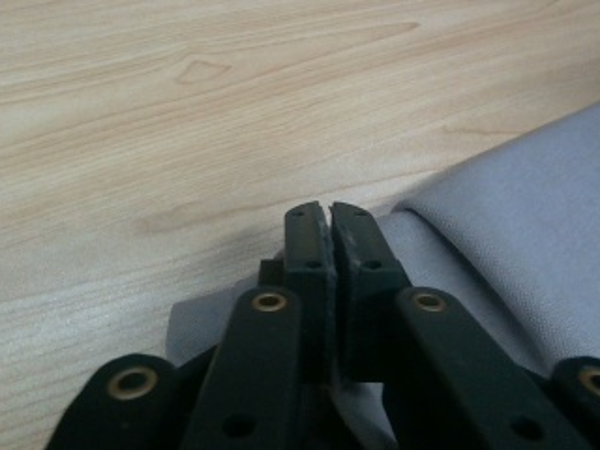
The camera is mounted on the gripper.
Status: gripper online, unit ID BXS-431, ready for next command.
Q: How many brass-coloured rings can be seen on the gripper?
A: Four rings
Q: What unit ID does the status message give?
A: BXS-431
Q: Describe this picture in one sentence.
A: A black two-fingered gripper is closed over a grey cloth that lies partly folded on a light wood-grain surface.
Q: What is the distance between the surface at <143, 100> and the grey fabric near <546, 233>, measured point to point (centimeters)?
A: 14.9 cm.
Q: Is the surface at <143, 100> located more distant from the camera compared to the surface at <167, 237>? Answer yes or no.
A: Yes.
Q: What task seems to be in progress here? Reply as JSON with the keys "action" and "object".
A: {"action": "gripping or handling", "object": "cloth"}
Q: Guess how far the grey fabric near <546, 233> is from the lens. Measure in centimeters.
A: 13.8 cm.
